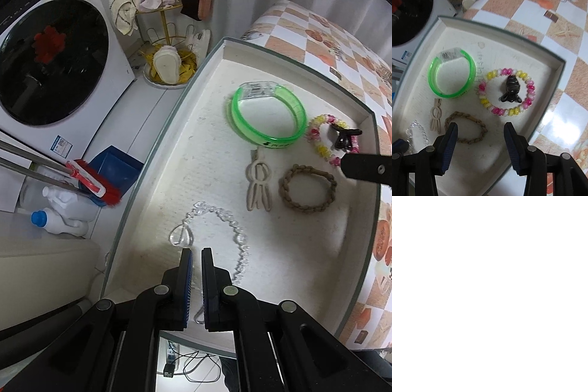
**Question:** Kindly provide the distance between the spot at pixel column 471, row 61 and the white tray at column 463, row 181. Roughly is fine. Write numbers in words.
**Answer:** one hundred eighty-nine millimetres

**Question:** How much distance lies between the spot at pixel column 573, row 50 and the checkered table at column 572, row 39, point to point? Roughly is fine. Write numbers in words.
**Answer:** twenty-three millimetres

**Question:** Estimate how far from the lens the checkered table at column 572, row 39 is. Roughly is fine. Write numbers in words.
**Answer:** one hundred fifty millimetres

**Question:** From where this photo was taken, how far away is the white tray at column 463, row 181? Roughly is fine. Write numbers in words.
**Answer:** one hundred sixty-three millimetres

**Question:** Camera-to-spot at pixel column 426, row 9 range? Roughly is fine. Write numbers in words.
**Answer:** five hundred sixty-four millimetres

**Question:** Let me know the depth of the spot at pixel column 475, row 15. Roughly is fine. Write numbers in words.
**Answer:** one hundred eighty-five millimetres

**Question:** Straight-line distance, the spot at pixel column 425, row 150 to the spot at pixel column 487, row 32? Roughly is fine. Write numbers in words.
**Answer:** one hundred sixty-three millimetres

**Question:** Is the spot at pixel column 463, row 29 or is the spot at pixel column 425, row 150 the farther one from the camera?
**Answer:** the spot at pixel column 463, row 29

